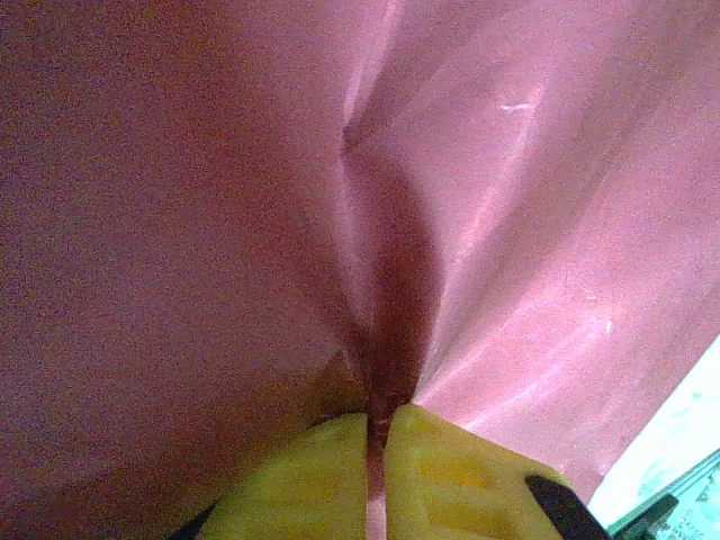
farther item, the surface at (189,368) vs the surface at (506,187): The surface at (506,187).
the surface at (308,246) depth from viewpoint: 6.8 centimeters.
distance from camera to the surface at (291,388): 7.9 centimeters.
range to the surface at (342,329): 8.0 centimeters.
the surface at (172,356) depth from viewpoint: 6.2 centimeters.
